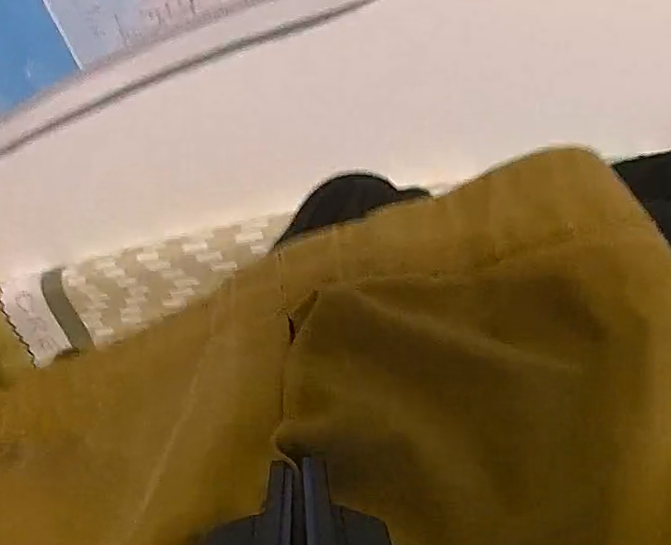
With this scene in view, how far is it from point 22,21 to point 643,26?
0.312 m

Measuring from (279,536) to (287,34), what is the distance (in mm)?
225

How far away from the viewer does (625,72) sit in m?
0.228

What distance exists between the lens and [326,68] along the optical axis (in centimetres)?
25.5

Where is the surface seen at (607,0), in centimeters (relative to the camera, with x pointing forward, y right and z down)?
(21.0, 12.3, -12.5)

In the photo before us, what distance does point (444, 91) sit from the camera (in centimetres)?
25.2

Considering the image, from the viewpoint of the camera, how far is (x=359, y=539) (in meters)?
0.086

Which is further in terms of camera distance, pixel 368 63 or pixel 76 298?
pixel 76 298

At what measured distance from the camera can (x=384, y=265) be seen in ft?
0.523

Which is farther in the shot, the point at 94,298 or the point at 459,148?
the point at 94,298

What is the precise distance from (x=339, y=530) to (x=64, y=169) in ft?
0.966

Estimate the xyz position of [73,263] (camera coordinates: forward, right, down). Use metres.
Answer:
(0.350, -0.176, -0.009)

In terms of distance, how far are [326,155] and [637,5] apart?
17.3 cm

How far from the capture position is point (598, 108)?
9.47 inches

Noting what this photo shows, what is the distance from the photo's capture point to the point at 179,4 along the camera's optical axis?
9.50 inches

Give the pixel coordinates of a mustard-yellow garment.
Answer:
(470, 400)

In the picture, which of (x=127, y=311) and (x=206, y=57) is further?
(x=127, y=311)

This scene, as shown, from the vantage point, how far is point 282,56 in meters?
0.254
